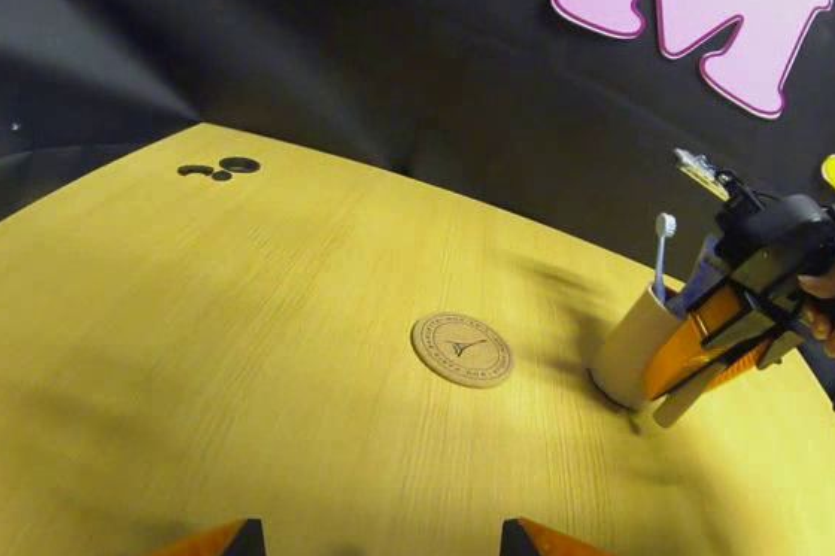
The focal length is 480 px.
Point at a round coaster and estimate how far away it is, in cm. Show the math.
Location: (459, 343)
Edge pixels: (412, 333), (511, 366)
Apparent span = sqrt((511 - 412)^2 + (366 - 333)^2) = 104 px
Physical span: about 8.9 cm
Depth = focal length * physical span / apparent span = 480 * 8.9 / 104 = 41.1 cm
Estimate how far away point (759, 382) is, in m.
0.502
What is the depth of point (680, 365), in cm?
30.3
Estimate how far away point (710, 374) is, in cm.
30.1
